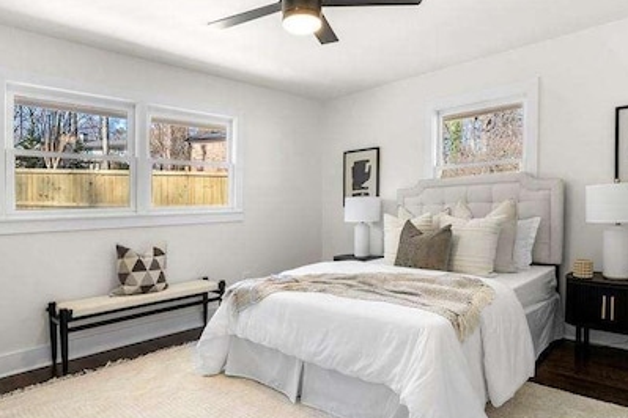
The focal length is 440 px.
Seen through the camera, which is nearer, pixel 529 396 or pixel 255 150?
pixel 529 396

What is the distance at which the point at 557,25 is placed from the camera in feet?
11.1

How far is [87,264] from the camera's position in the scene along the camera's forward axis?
378 cm

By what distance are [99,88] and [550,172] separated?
155 inches

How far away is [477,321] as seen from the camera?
7.40 ft

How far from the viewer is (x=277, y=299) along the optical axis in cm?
268

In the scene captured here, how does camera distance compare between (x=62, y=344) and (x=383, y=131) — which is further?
(x=383, y=131)

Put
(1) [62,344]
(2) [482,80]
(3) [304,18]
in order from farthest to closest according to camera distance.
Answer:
1. (2) [482,80]
2. (1) [62,344]
3. (3) [304,18]

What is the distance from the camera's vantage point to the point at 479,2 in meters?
2.96

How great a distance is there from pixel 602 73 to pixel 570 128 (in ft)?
1.55

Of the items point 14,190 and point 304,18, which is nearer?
point 304,18

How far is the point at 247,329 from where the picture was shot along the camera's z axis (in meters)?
2.81

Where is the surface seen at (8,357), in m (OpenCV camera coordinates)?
(-2.22, 1.08, 3.36)

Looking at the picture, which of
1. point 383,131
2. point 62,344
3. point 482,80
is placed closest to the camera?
point 62,344

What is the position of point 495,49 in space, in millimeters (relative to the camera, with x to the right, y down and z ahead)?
(1642, -1444, 3888)

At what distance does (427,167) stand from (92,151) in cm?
317

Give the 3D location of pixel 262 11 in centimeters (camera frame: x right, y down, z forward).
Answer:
(-28, -110, 245)

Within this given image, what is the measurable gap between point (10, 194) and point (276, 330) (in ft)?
7.76

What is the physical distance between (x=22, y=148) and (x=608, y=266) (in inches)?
176

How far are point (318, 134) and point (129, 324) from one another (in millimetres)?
3135

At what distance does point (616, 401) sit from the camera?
8.25 feet

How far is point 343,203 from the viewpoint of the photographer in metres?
5.41

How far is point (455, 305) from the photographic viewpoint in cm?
226
